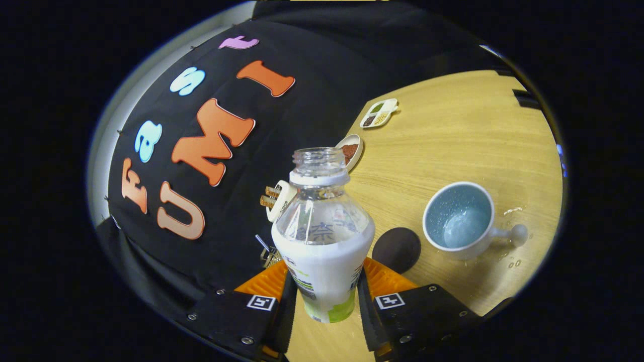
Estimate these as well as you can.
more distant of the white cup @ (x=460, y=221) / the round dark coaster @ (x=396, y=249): The round dark coaster.
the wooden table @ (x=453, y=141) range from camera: 22 cm.
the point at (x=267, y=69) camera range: 50 cm.
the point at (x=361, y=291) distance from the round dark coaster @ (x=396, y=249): 16 cm.
